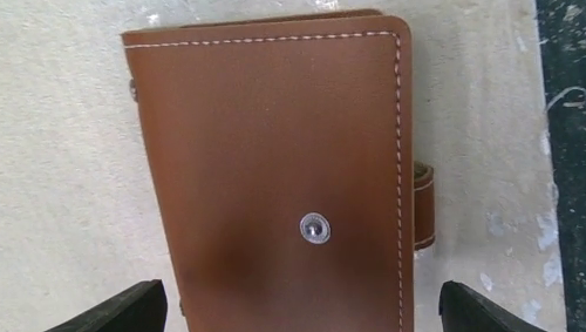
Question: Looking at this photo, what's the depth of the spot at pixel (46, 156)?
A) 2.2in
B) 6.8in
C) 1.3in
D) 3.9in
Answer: B

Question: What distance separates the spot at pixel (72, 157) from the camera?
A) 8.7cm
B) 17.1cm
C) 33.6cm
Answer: B

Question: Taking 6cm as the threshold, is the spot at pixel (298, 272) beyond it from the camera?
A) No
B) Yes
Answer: B

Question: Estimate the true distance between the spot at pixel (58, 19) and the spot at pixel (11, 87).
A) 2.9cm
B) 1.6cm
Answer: A

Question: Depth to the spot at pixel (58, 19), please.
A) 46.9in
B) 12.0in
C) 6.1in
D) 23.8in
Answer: C

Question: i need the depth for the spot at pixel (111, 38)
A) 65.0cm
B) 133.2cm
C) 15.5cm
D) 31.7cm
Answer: C

